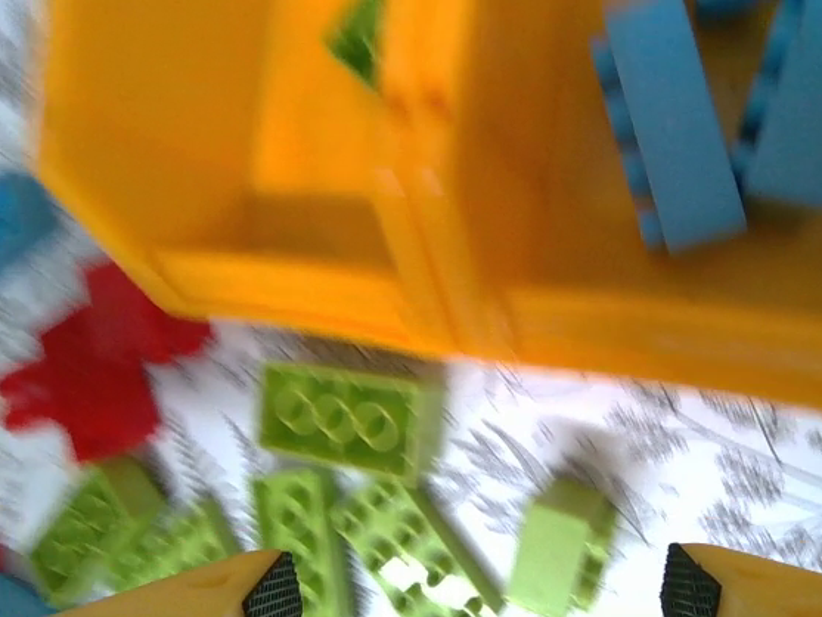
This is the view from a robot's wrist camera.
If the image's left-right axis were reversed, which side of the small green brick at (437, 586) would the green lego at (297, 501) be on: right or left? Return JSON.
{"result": "right"}

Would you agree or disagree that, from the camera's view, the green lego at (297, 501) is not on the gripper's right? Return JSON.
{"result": "agree"}

